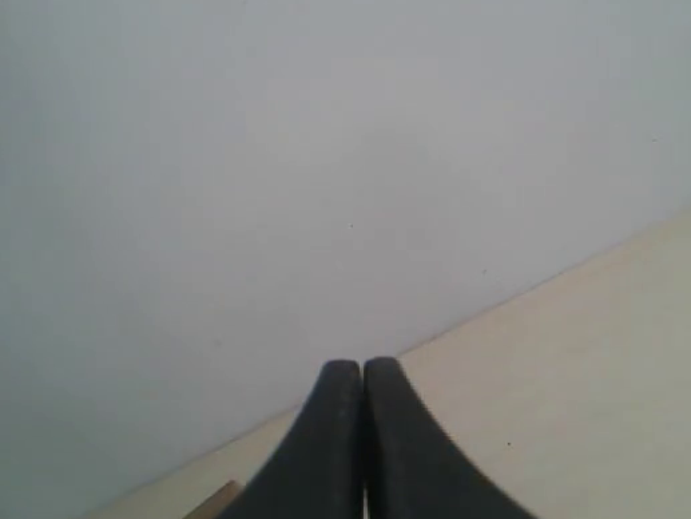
Determine the distance from the spot at pixel (189,131) to the pale wall @ (261,130). In inches, please. Leave out the unit.
2.9
The spot at pixel (189,131) or the spot at pixel (524,518): which one is farther away from the camera?
spot at pixel (189,131)
distance from camera to the pale wall @ (261,130)? In inches, please. Leave out the unit.
25.5
Is the spot at pixel (643,55) at less than 15 inches from the camera? Reply YES or NO.
NO.
What is the distance between the camera and the spot at pixel (373,187)? In inches, please. Leave out the unit.
26.0
Please report the distance between the lens and the spot at pixel (106,467). In inches, please. Leave out the unit.
35.2
